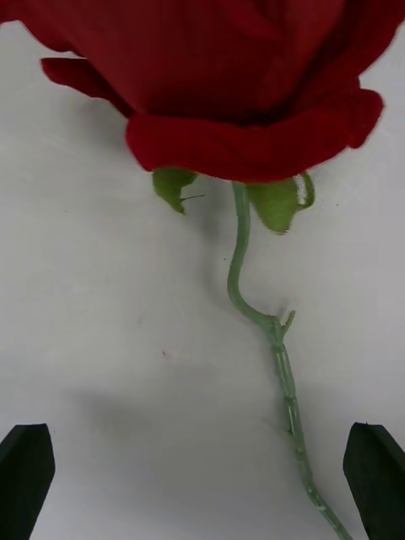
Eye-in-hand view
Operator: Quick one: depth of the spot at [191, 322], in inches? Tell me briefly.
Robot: The estimated depth of the spot at [191, 322] from the camera is 5.4in.
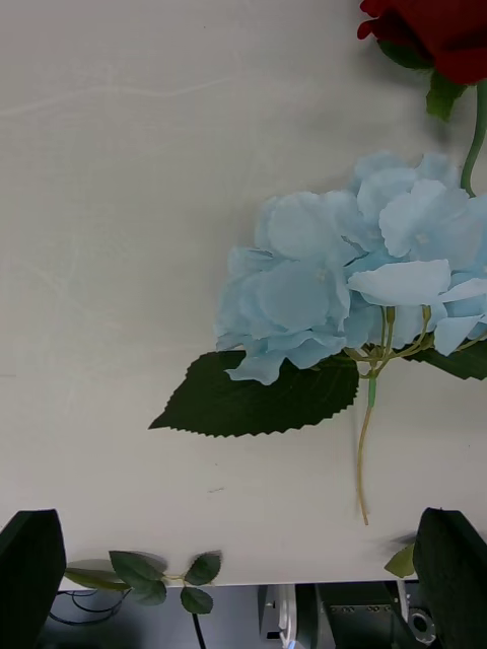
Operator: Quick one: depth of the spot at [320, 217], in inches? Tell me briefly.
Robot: The estimated depth of the spot at [320, 217] from the camera is 6.8in.
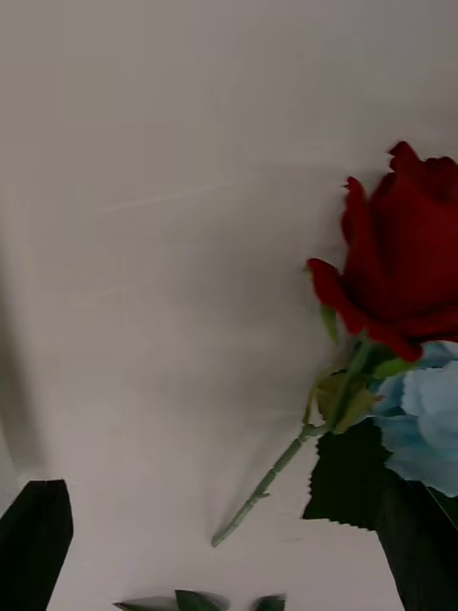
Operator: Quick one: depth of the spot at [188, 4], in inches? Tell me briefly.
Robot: The estimated depth of the spot at [188, 4] from the camera is 5.6in.
